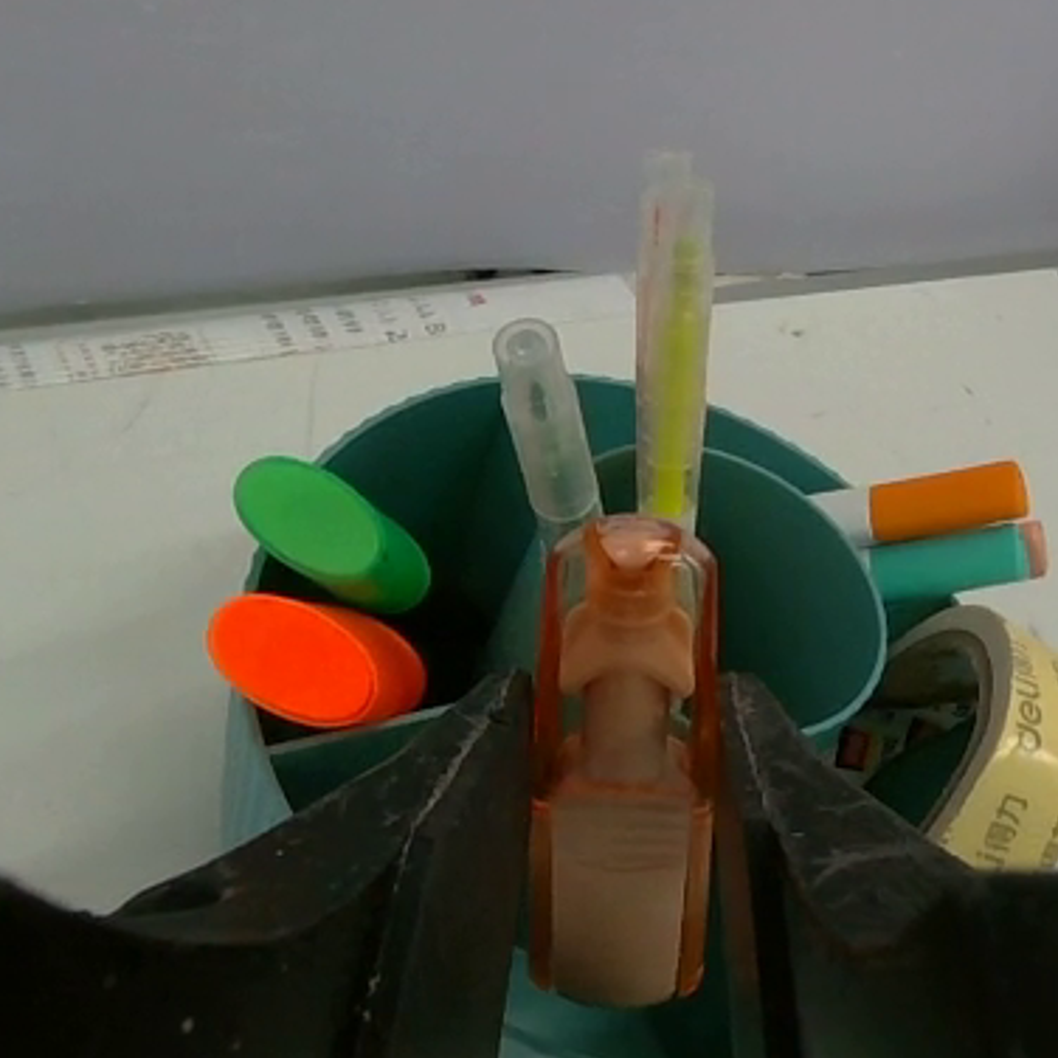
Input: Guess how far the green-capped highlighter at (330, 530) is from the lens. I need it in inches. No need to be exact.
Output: Its depth is about 7 in.
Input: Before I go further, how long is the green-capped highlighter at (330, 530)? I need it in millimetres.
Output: Roughly 37 mm at its longest.
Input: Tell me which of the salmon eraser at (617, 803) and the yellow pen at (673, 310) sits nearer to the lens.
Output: The closer one is the salmon eraser.
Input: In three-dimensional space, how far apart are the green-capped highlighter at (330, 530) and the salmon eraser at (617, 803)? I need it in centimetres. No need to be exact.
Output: That's roughly 6 cm.
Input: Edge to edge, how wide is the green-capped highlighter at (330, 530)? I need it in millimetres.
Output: 15 mm, roughly.
